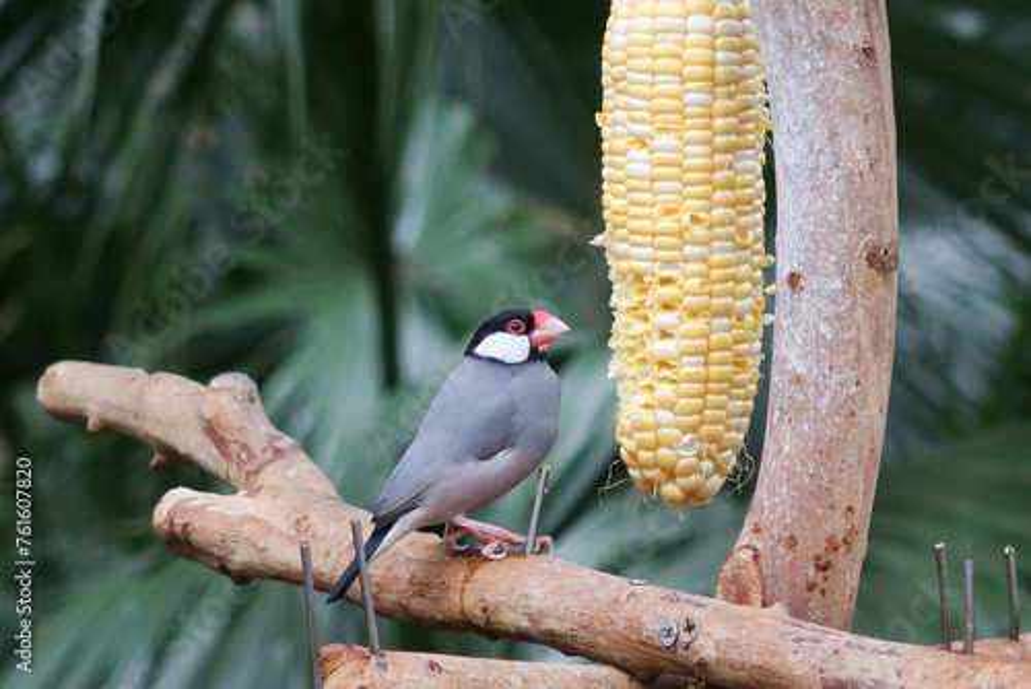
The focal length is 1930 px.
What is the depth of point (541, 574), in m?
0.705
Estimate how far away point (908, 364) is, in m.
1.043
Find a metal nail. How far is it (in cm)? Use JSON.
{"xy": [366, 588], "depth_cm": 63.5}
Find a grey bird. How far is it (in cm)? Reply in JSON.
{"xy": [475, 440], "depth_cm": 76.6}
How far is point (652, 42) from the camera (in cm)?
73.0
